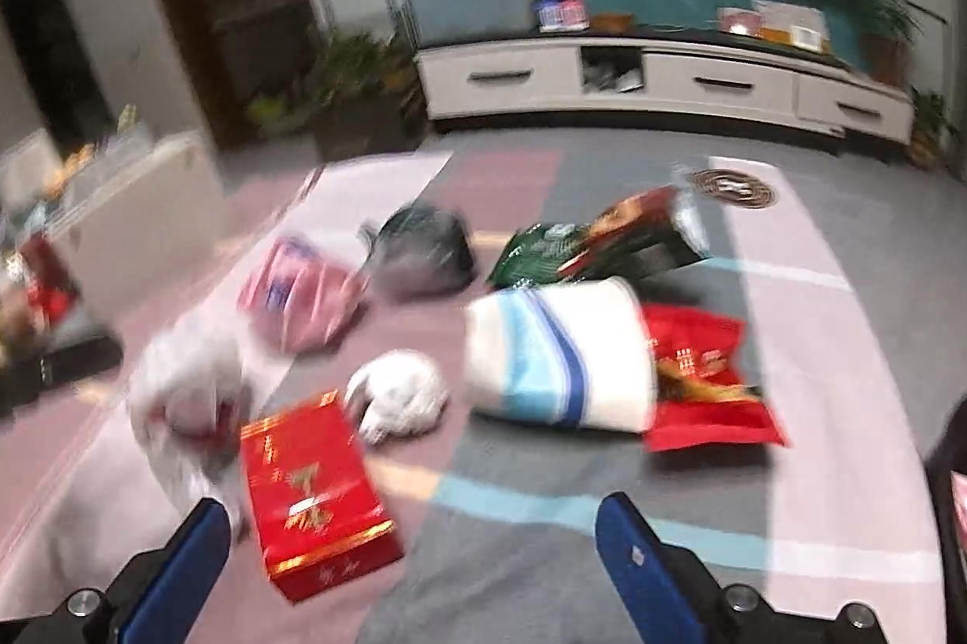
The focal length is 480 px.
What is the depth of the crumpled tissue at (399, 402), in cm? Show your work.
Physical size ~ 4.3 cm
Opposite edges: (380, 355), (413, 437)
Apparent size = sqrt((413 - 380)**2 + (437 - 355)**2) = 88 px
Depth = focal length * physical size / apparent size = 480 * 4.3 / 88 = 23.5 cm
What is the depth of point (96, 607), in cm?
6.3
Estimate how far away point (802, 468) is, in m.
0.169
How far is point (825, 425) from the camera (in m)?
0.179
